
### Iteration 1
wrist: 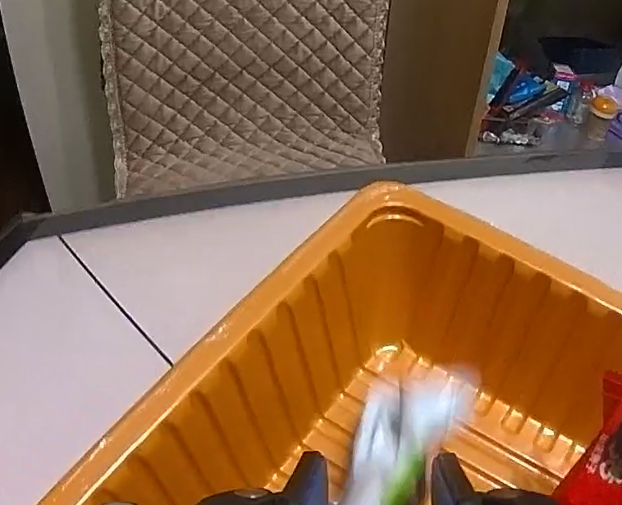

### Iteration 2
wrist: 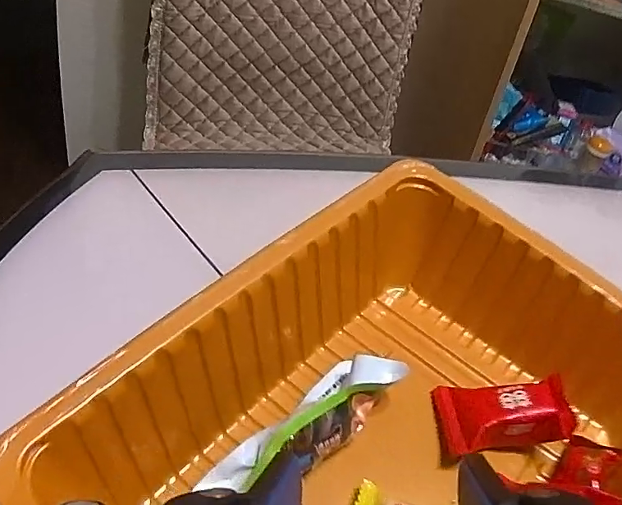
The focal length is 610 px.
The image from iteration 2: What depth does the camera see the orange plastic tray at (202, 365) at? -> 25.1 cm
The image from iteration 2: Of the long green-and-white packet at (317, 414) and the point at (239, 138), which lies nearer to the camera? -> The long green-and-white packet at (317, 414)
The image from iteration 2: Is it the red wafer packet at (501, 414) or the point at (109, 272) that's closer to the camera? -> The red wafer packet at (501, 414)
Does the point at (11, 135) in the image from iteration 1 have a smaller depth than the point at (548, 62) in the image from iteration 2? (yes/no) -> No
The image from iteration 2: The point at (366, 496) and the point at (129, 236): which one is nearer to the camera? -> The point at (366, 496)
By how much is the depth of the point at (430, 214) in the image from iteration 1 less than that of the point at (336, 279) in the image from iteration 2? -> 6.1 cm
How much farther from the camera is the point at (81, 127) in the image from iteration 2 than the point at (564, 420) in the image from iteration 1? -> 107.2 cm
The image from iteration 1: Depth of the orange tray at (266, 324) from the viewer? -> 21.0 cm
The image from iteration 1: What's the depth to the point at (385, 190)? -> 25.6 cm
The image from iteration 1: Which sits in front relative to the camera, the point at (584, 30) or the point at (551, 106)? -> The point at (551, 106)
